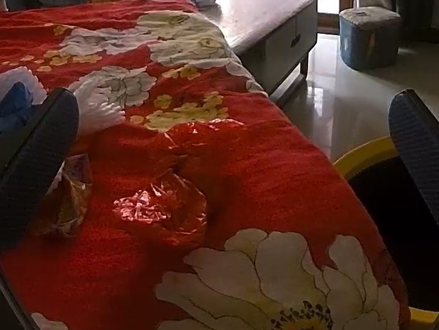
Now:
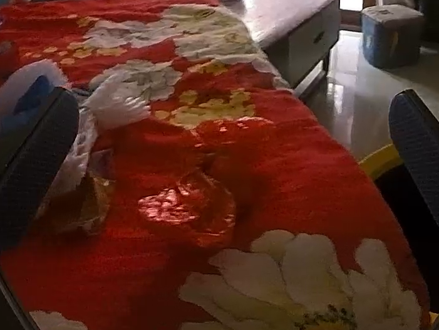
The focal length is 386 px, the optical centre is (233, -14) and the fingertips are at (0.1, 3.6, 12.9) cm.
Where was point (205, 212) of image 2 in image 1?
[177, 213]
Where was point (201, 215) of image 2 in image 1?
[173, 215]
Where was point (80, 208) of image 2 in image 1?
[58, 211]
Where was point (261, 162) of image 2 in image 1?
[233, 163]
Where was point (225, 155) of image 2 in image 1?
[197, 157]
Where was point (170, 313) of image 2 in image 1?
[147, 312]
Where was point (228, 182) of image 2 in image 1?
[200, 182]
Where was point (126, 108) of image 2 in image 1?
[101, 113]
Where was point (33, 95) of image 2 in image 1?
[9, 102]
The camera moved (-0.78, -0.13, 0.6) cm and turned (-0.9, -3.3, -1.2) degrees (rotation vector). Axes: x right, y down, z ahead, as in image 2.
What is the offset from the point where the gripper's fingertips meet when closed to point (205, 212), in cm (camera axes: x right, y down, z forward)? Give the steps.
In image 1: (177, 213)
Lens distortion: too large to triangulate
Depth: about 19.0 cm
Right of the camera: about -1.6 cm
Down from the camera: about 12.7 cm
Offset = (right, down, depth) - fingertips = (-1.6, 12.7, 19.0) - (0.1, 3.6, 12.9) = (-1.7, 9.1, 6.1) cm
If I closed now, would that point be between the fingertips? no
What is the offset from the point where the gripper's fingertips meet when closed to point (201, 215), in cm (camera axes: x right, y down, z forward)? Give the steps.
In image 1: (173, 215)
Lens distortion: too large to triangulate
Depth: about 18.7 cm
Right of the camera: about -1.8 cm
Down from the camera: about 12.7 cm
Offset = (right, down, depth) - fingertips = (-1.8, 12.7, 18.7) - (0.1, 3.6, 12.9) = (-1.9, 9.1, 5.8) cm
If I closed now, would that point be between the fingertips? no
